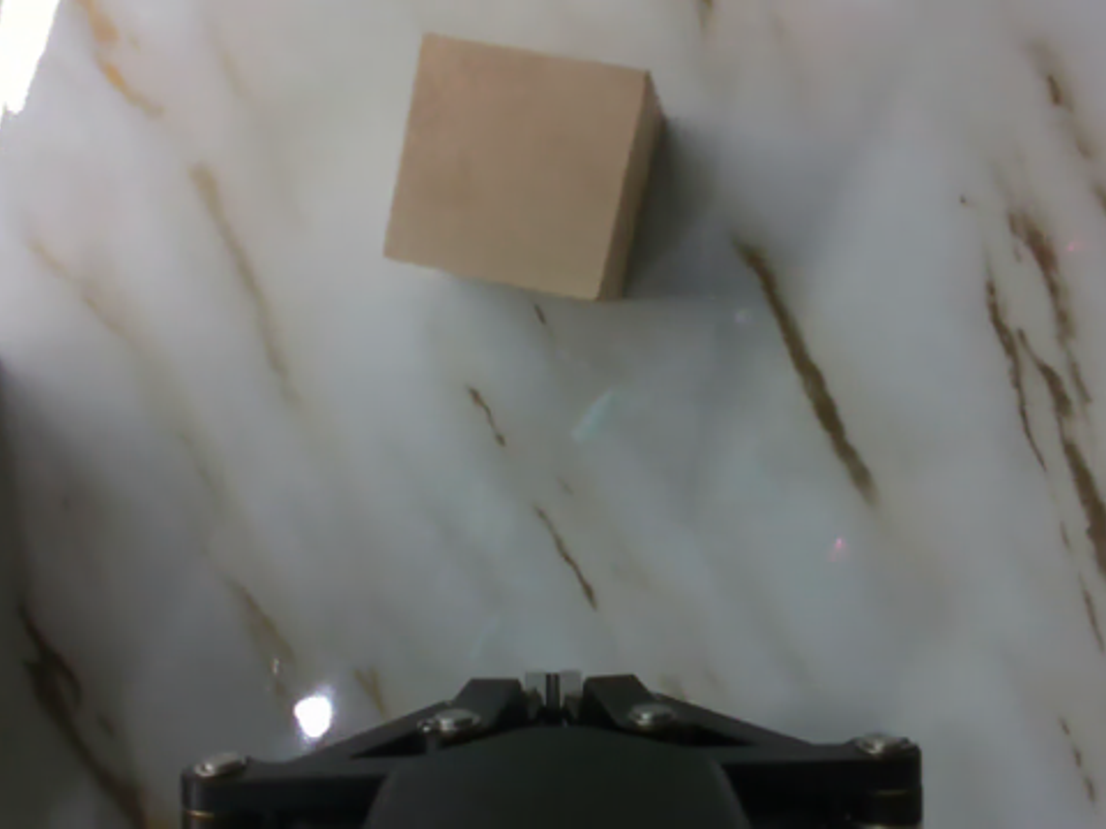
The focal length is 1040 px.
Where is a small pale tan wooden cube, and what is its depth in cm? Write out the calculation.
Position in the image: (535, 125)
Opposite edges: (505, 282), (547, 55)
Apparent size = √((547 − 505)² + (282 − 55)²) = 231 px
Physical size ≈ 5.7 cm
Distance = focal length × physical size / apparent size = 1040 × 5.7 / 231 = 25.7 cm
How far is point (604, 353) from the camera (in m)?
0.325
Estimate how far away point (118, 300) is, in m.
0.346
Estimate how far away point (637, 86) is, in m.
0.258
